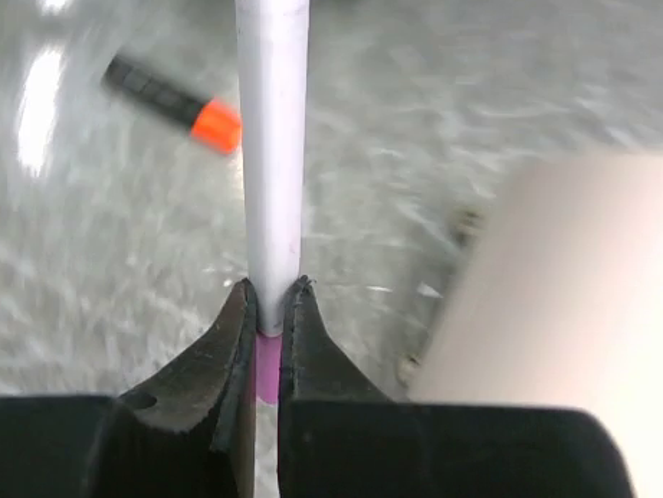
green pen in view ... NO
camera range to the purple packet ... no purple packet in this image
point (317, 451) z distance from camera ... 3.2 cm
distance camera to point (26, 101) ... 37.3 cm
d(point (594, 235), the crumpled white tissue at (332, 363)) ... not found
white pen position in the image ... (272, 100)
